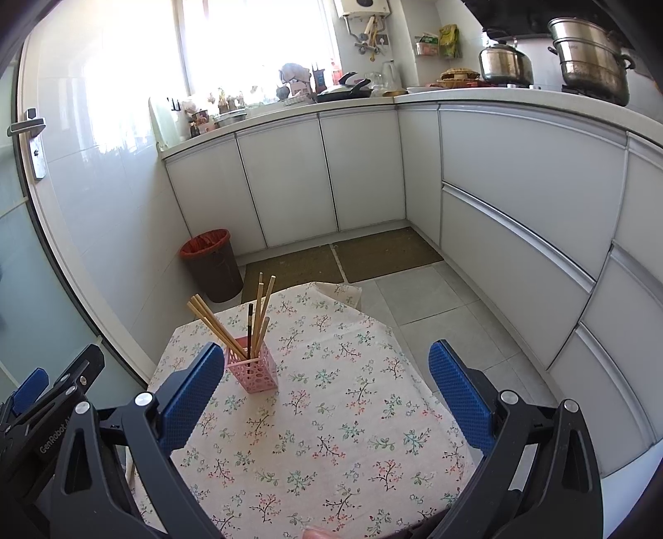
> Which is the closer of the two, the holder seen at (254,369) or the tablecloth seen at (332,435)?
The tablecloth.
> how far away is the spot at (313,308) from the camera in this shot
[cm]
65.7 cm.
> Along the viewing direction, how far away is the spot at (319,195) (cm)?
126.8 cm.
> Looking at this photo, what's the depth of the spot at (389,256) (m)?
1.265 m.
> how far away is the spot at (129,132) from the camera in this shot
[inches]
27.2 in.
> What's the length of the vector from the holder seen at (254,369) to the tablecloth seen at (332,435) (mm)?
187 mm.
